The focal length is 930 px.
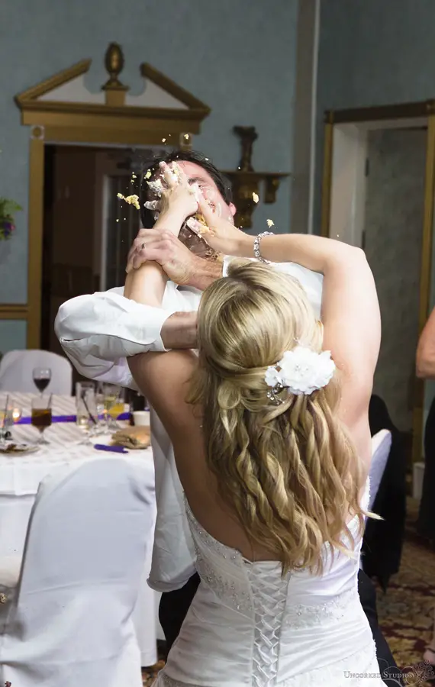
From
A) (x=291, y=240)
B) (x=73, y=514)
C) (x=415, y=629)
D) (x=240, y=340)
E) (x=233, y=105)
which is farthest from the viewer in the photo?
(x=233, y=105)

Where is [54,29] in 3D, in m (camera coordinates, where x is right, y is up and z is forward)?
(-1.14, 2.20, 6.52)

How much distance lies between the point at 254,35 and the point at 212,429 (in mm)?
6124

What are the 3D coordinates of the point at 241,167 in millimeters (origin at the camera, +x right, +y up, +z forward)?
(175, 1280, 6785)

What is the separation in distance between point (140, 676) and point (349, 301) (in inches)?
64.3

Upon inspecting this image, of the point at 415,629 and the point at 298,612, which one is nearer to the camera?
the point at 298,612

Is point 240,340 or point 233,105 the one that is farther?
point 233,105

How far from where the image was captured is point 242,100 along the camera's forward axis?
6902 mm

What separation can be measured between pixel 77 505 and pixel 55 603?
0.97 ft

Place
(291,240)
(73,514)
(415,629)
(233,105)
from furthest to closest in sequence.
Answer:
(233,105), (415,629), (73,514), (291,240)

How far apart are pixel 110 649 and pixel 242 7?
5.46 meters

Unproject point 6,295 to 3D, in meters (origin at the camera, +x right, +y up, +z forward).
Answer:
(-1.50, 0.34, 6.62)

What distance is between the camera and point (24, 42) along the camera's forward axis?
255 inches

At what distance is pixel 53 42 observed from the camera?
6.53 metres

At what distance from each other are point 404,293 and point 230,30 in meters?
2.31

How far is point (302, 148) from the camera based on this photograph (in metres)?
6.83

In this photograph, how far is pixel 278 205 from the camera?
702cm

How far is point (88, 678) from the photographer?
98.0 inches

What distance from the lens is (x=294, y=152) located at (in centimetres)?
694

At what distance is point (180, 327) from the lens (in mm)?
1354

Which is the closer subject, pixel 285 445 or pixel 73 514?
pixel 285 445

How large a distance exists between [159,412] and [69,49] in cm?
570

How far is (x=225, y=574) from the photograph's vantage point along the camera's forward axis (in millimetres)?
1398
